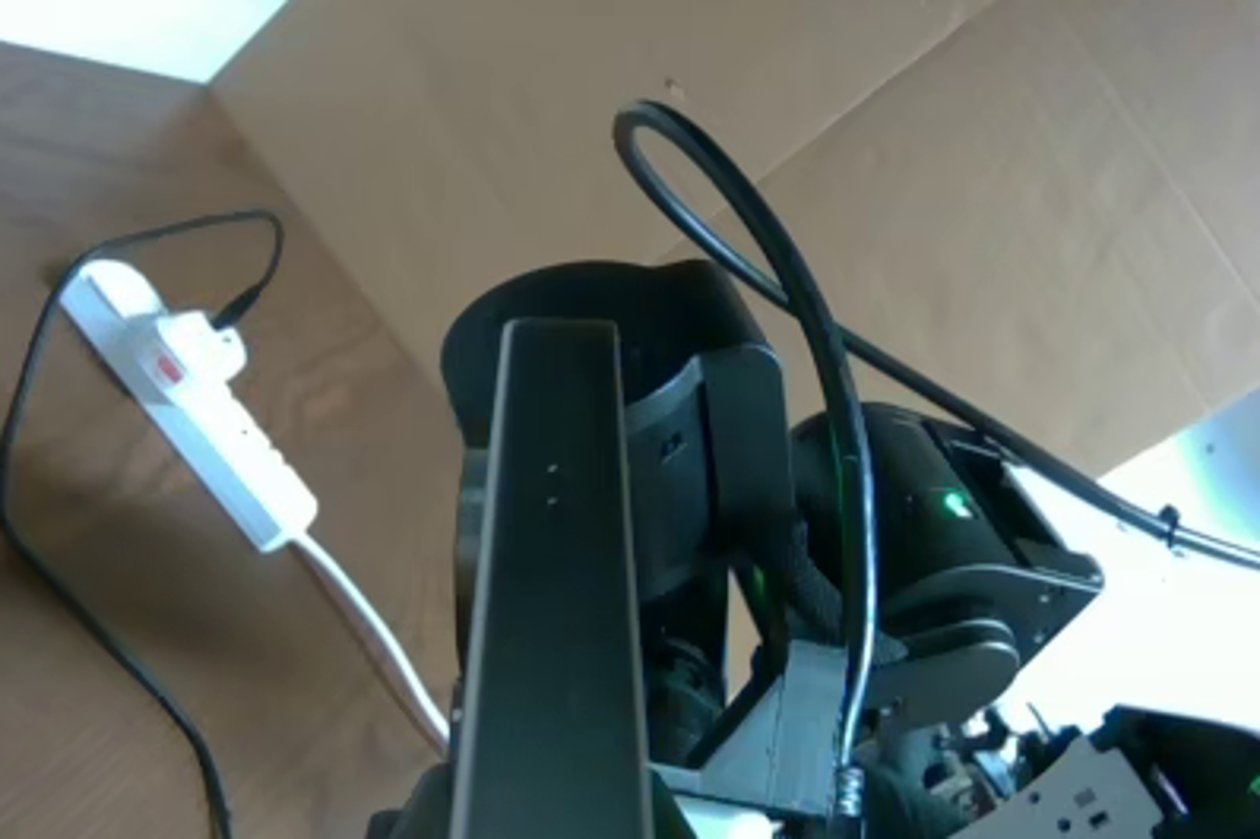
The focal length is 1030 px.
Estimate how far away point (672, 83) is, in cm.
92.9
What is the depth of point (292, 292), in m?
0.90
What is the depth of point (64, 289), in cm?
61.9
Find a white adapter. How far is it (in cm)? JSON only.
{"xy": [172, 359], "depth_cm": 60.5}
